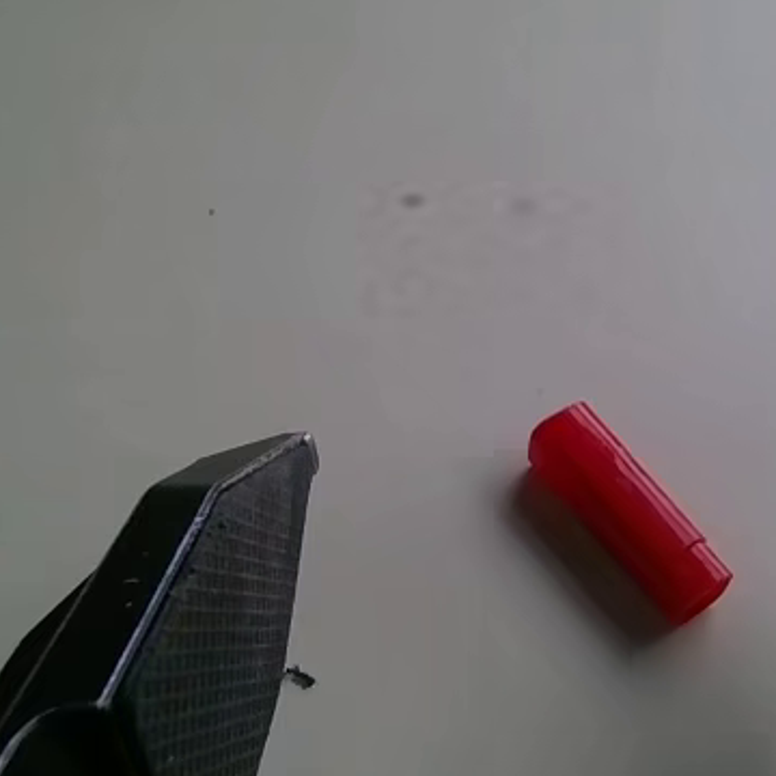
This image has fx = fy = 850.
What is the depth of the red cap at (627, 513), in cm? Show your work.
Real size ≈ 3.4 cm
Opposite edges: (544, 420), (708, 604)
Size in the image = √((708 - 544)² + (604 - 420)²) = 246 px
Depth = focal length × real size / size in the image = 850 × 3.4 / 246 = 11.7 cm
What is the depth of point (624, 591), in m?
0.124
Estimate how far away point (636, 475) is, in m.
0.121
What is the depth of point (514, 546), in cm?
12.8
